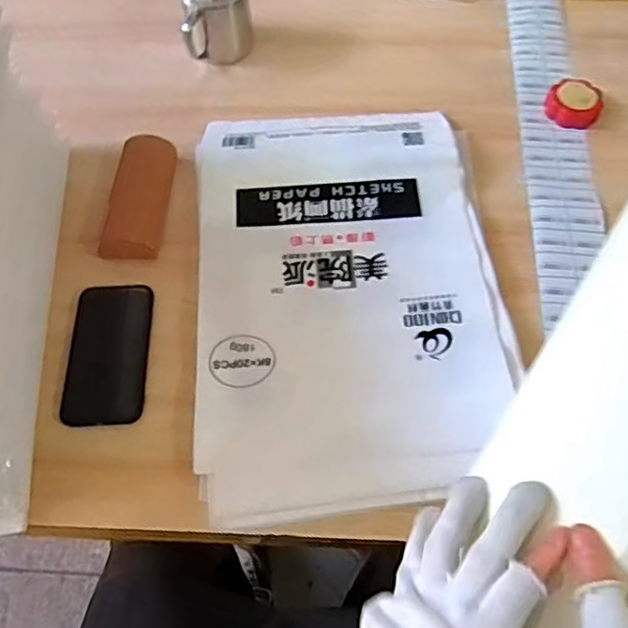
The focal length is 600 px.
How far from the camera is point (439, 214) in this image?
66.5 cm

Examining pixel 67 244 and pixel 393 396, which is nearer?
pixel 393 396

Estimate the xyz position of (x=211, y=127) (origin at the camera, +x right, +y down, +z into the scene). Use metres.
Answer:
(-0.126, -0.230, 0.742)

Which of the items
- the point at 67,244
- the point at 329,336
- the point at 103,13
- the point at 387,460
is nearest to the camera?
the point at 387,460

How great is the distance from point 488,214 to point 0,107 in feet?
1.693

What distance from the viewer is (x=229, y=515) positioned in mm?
521

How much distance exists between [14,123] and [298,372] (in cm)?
36.9

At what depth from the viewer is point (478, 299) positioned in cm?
60.7

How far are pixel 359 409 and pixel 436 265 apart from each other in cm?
17.7

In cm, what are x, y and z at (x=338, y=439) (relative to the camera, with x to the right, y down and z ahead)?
(2.3, 11.5, 55.5)

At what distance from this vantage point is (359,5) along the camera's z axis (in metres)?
0.897

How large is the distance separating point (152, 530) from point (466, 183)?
1.613ft

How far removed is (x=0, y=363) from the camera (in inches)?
18.27

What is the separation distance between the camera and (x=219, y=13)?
78.6 cm

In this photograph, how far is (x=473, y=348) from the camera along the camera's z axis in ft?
1.899

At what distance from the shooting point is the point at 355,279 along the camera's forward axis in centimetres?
63.0

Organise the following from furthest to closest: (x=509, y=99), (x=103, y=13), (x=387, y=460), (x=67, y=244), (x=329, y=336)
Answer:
1. (x=103, y=13)
2. (x=509, y=99)
3. (x=67, y=244)
4. (x=329, y=336)
5. (x=387, y=460)

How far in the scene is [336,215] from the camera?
67.2cm

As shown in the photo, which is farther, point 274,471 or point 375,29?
point 375,29

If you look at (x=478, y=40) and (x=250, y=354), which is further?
(x=478, y=40)

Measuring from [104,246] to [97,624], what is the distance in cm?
37.4

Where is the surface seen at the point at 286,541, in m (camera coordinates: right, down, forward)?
(-0.024, 0.198, 0.526)

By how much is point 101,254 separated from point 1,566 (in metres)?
0.922
